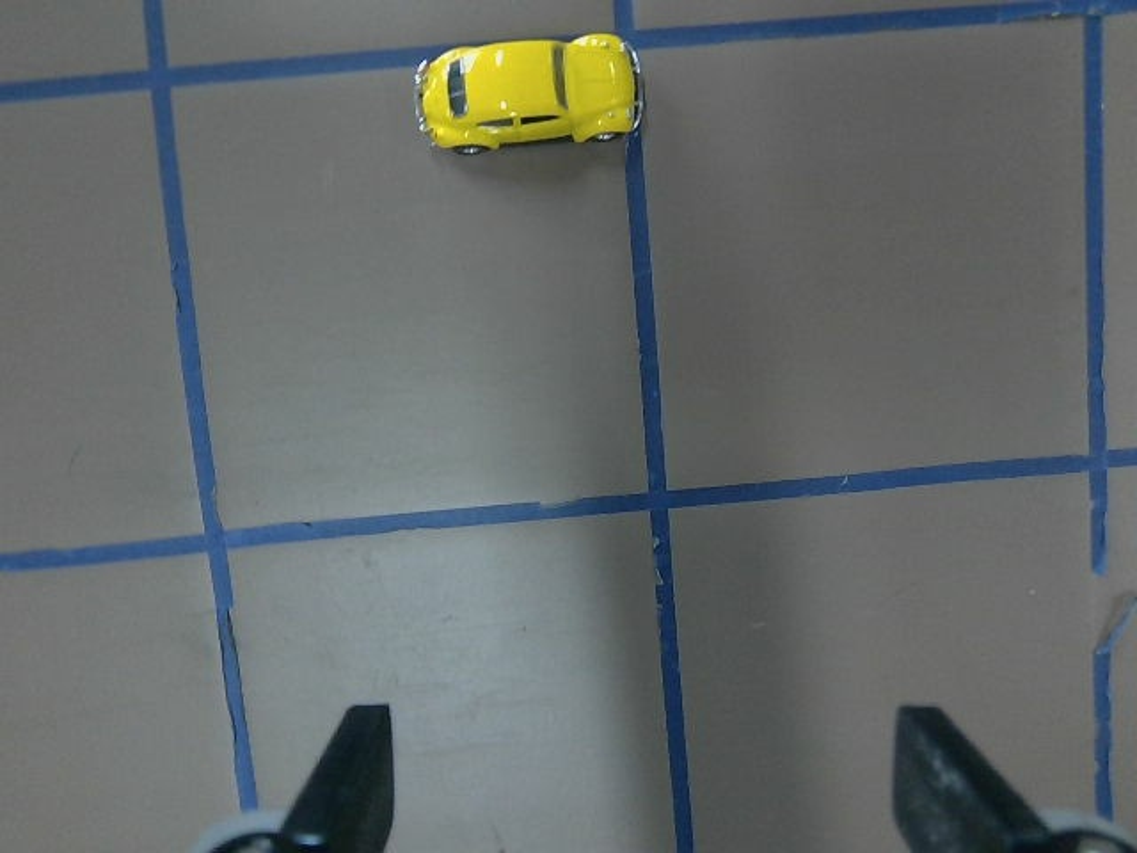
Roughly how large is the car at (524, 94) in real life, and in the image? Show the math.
True size: about 11.3 cm
Edges: (415, 105), (640, 83)
Apparent size = sqrt((640 - 415)^2 + (105 - 83)^2) = 226 px
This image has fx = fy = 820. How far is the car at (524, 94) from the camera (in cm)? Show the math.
Depth = focal length * true size / apparent size = 820 * 11.3 / 226 = 41.0 cm
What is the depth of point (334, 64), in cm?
42.5
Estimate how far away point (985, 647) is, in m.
0.461
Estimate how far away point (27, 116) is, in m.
0.425
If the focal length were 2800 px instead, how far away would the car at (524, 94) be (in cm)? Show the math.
Depth = focal length * true size / apparent size = 2800 * 11.3 / 226 = 140.0 cm
